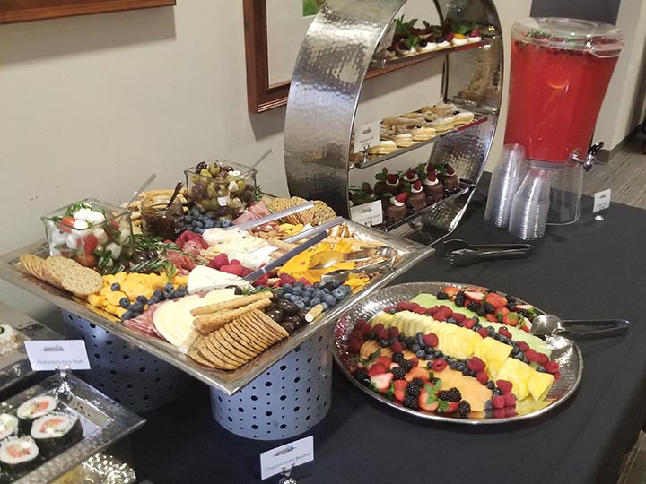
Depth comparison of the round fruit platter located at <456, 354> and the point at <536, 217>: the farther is the point at <536, 217>.
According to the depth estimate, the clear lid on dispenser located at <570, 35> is 2.13 m from the camera.
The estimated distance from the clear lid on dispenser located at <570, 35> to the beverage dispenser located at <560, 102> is 0.15 m.
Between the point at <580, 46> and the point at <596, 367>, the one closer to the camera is the point at <596, 367>.
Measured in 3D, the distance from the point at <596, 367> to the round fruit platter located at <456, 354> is 0.26 m.
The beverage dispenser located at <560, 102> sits 2.17 m from the camera.
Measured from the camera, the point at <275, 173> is 2.14 m away.
